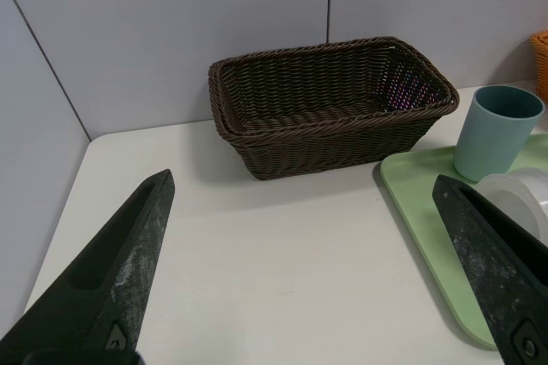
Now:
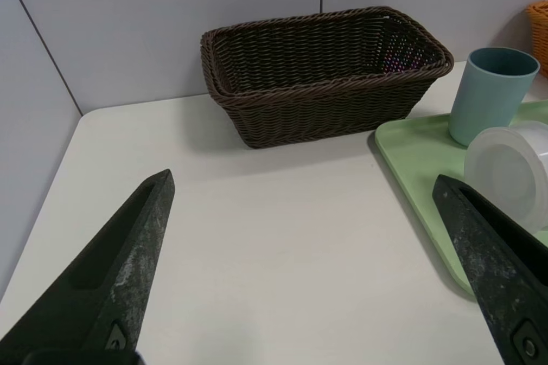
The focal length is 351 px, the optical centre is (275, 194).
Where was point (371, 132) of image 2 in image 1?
[377, 164]
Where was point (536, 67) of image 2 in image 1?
[541, 109]
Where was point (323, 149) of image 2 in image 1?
[329, 182]
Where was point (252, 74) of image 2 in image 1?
[259, 102]
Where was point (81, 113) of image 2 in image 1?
[89, 137]
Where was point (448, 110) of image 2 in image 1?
[454, 143]
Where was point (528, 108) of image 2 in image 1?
[534, 140]
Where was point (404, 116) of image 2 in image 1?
[409, 148]
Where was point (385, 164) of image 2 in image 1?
[390, 198]
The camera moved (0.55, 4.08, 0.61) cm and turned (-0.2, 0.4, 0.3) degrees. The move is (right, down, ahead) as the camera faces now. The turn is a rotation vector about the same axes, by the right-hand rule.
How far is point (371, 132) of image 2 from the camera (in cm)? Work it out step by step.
In image 1: (377, 164)
Lens distortion: small
Without the rotation = (377, 164) rotated by (0.2, -0.4, -0.3) degrees = (374, 162)
Shift in y = 162 - 132 = 30 px
Pixels from centre = 162 - 194 = -32 px
Depth = (focal length · move down - pixels from centre · move ahead) / shift = (351 · 4.08 - (-32) · 0.61) / 30 = (1432.08 - (-19.52)) / 30 = 1451.6 / 30 = 48.4 cm
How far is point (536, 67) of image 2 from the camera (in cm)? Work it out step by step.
In image 1: (541, 109)
Lens distortion: small
Without the rotation = (541, 109) rotated by (0.2, -0.4, -0.3) degrees = (537, 107)
Shift in y = 107 - 67 = 40 px
Pixels from centre = 107 - 194 = -87 px
Depth = (focal length · move down - pixels from centre · move ahead) / shift = (351 · 4.08 - (-87) · 0.61) / 40 = (1432.08 - (-53.07)) / 40 = 1485.15 / 40 = 37.1 cm
